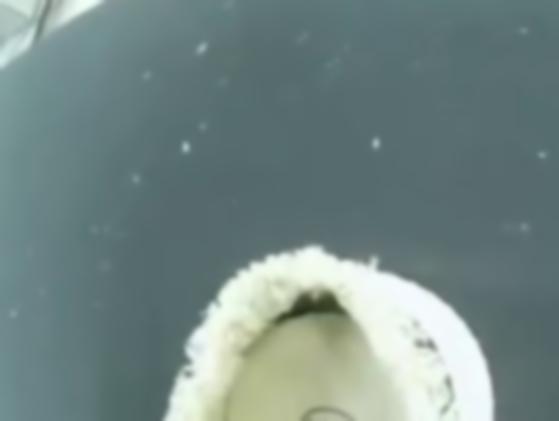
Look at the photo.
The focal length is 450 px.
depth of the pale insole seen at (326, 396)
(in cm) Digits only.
9.6
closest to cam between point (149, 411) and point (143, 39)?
point (149, 411)
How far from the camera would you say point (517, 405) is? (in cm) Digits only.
10.4
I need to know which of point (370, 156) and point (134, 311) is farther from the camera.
point (134, 311)
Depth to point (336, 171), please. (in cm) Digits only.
13.8
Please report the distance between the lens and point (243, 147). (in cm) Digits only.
15.3
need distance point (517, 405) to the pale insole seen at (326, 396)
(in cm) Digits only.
5.8
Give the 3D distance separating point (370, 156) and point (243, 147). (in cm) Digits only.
4.4
